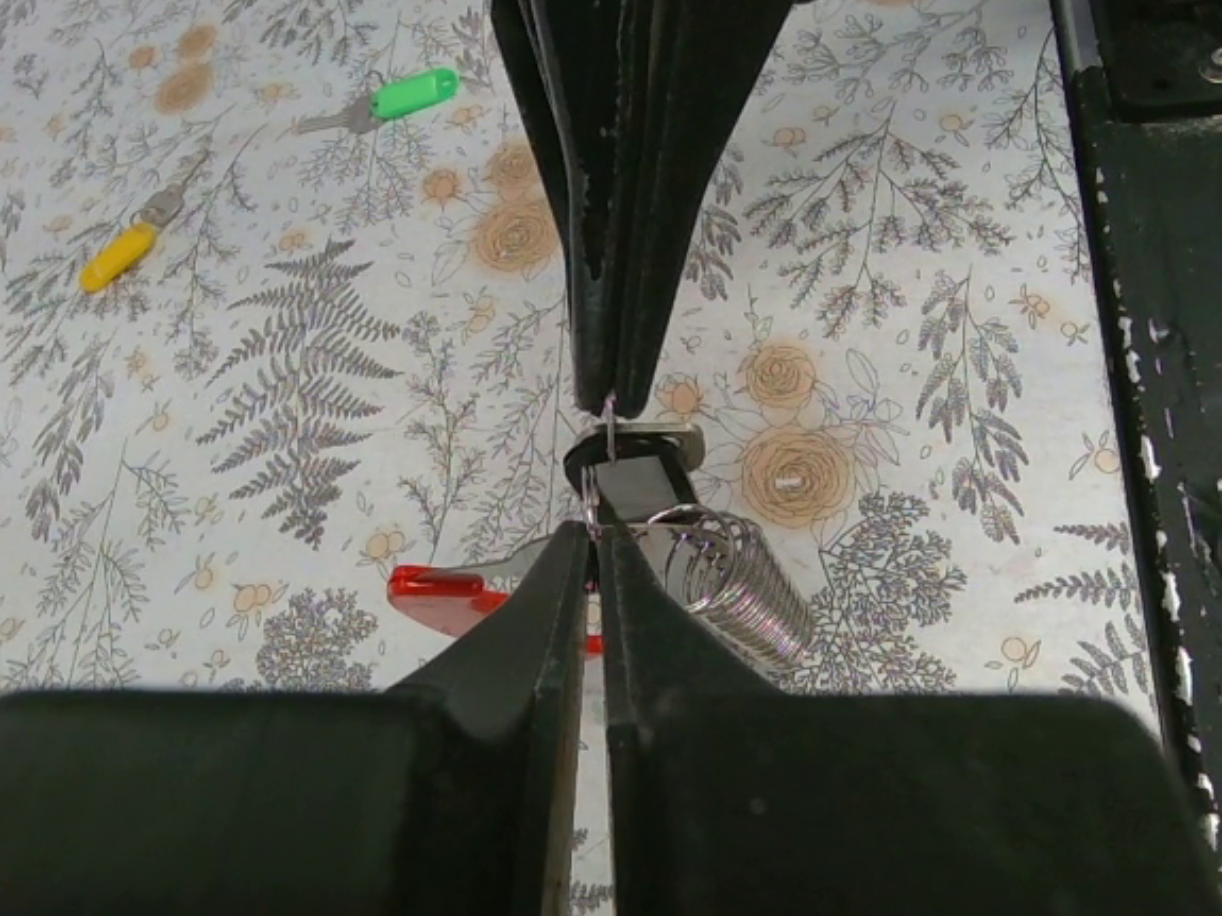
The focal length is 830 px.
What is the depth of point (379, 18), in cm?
46.9
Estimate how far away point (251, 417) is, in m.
0.37
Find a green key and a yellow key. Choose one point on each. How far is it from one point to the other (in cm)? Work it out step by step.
Green key: pixel (428, 88), depth ≈ 42.8 cm
Yellow key: pixel (134, 241), depth ≈ 43.1 cm
Difference in the image plane ≈ 17.4 cm
Depth difference = 43.1 - 42.8 = 0.3 cm
Distance = √(difference in the image plane² + depth difference²) = √(17.4² + 0.3²) = 17.4 cm
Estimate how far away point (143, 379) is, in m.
0.40
